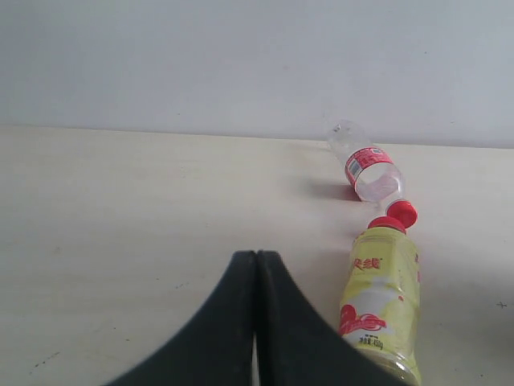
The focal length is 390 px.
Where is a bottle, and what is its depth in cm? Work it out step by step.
Pixel: (381, 295)
Edges: (341, 301), (419, 301)
Size in the image = 419 - 341 = 78 px
Physical size ≈ 6.3 cm
Depth = focal length × physical size / size in the image = 390 × 6.3 / 78 = 31.5 cm
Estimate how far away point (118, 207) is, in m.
0.479
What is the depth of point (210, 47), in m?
0.615
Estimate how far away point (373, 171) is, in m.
0.517
